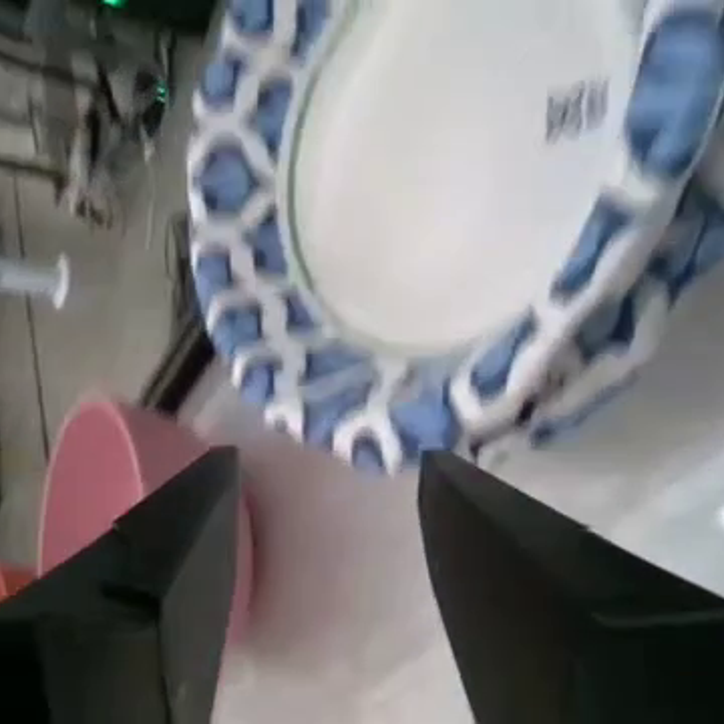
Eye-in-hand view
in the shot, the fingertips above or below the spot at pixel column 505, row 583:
Above.
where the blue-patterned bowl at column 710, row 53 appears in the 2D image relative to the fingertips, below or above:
Above.
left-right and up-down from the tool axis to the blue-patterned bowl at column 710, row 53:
60 millimetres to the right, then 67 millimetres up.
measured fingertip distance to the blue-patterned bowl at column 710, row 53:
92 millimetres.
